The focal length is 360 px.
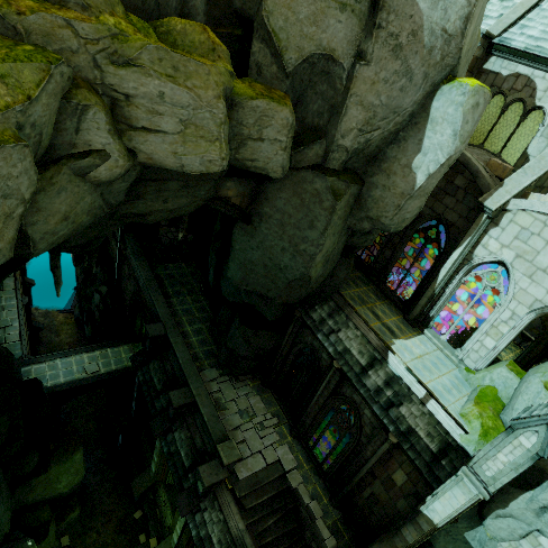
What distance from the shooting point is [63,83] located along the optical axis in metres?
7.27

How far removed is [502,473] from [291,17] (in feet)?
46.2

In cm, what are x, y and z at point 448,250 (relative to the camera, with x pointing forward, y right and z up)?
(1511, 757, 100)

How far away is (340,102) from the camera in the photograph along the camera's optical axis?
11.0 m

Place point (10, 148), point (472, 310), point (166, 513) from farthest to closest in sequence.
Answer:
point (472, 310) > point (166, 513) > point (10, 148)

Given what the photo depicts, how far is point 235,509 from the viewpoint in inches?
625

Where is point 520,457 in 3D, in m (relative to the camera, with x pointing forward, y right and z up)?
(9.34, 6.57, -4.87)

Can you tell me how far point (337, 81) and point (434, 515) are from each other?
47.1 ft

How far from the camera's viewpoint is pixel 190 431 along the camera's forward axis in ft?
60.3

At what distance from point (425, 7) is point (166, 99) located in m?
7.19

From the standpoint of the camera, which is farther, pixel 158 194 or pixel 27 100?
pixel 158 194

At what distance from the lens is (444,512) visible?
11.5 m

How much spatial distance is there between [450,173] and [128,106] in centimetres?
1245

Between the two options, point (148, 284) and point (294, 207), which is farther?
point (148, 284)

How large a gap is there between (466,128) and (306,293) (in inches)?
345

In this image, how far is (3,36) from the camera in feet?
23.4

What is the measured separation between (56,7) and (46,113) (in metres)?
2.75

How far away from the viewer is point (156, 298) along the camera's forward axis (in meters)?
22.7

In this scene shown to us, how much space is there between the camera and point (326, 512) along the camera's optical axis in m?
16.4

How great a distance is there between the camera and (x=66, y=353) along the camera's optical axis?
26654mm

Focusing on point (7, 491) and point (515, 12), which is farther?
point (7, 491)

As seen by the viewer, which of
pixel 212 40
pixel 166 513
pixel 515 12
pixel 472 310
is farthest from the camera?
pixel 472 310

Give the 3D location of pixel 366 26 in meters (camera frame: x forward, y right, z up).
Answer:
(9.98, 2.67, 7.07)
